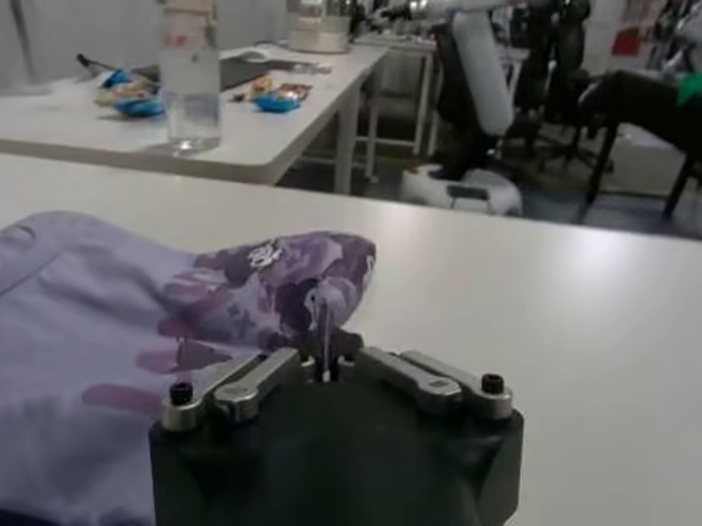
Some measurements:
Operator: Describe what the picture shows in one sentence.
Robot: A robot gripper pinches a piece of purple patterned fabric on a white table, with another table holding a clear bottle and snack-like packets behind it in a workspace.
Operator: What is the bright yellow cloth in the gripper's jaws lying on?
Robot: The cloth is purple, not yellow; it's on a white table.
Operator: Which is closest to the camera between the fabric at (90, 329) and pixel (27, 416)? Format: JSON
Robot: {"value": "pixel (27, 416)"}
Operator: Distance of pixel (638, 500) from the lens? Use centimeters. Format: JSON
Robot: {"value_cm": 20.1}
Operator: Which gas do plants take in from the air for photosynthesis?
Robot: Carbon dioxide
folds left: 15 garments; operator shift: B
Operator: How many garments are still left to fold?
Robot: There are 15 garments left to fold.
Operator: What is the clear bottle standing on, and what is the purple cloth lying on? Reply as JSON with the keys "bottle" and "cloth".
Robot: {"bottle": "the white table at the back", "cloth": "the white table in front"}
